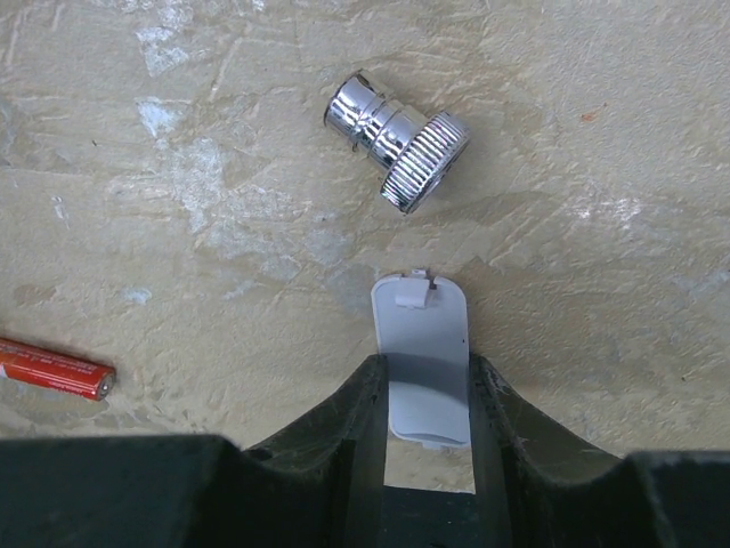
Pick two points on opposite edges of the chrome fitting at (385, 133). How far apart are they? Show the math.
Physical size ≈ 2.8 cm
Endpoints: (334, 96), (443, 175)
Size in pixels = √((443 - 334)² + (175 - 96)²) = 135 px
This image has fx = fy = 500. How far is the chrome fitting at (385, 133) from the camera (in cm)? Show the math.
Depth = focal length · physical size / size in pixels = 500 · 2.8 / 135 = 10.4 cm
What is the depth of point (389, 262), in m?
0.137
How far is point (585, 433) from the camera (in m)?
0.163
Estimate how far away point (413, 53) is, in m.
0.112
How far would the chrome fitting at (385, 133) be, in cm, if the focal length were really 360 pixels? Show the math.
Depth = focal length · physical size / size in pixels = 360 · 2.8 / 135 = 7.5 cm
